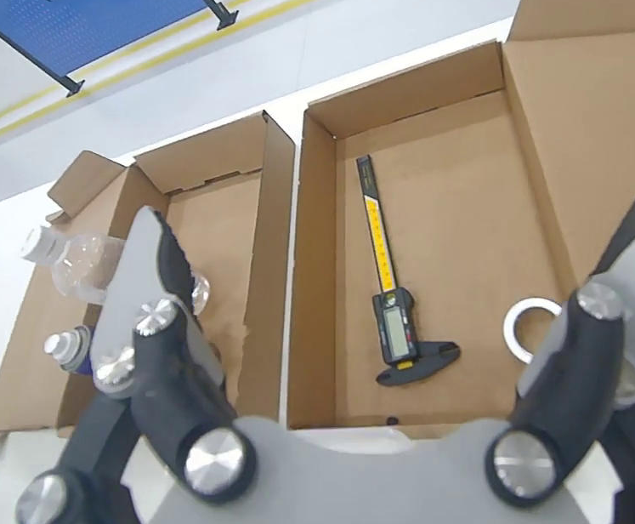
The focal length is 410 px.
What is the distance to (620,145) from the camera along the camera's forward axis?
0.267 m

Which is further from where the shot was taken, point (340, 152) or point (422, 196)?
point (340, 152)

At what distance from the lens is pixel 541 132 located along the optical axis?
0.939ft

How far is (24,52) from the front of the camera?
116.57 inches

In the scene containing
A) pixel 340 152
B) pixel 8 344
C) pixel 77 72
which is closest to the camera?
pixel 340 152

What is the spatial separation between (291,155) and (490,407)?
0.344 m

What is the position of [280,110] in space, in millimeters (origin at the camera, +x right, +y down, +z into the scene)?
(-53, -208, 551)

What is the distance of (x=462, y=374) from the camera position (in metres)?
0.326

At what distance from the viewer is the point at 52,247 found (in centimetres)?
36.2

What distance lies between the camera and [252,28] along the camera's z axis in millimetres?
2283

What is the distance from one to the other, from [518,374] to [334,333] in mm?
163

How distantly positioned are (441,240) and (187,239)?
0.329 metres

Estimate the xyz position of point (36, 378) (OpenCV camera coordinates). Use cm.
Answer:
(-33.2, 13.7, 54.5)

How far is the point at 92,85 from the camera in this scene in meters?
3.075

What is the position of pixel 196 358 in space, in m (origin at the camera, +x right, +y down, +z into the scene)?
(-0.024, 0.019, 0.091)

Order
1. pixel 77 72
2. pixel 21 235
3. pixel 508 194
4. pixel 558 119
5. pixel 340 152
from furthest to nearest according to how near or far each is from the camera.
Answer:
pixel 77 72 → pixel 21 235 → pixel 340 152 → pixel 508 194 → pixel 558 119

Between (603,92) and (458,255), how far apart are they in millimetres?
184

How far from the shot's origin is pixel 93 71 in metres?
3.118

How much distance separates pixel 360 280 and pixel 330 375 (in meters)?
0.088

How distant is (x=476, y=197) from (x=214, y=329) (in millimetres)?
307

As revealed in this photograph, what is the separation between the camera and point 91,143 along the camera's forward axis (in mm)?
2695

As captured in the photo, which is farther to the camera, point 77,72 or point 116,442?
point 77,72

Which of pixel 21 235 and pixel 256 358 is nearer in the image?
pixel 256 358
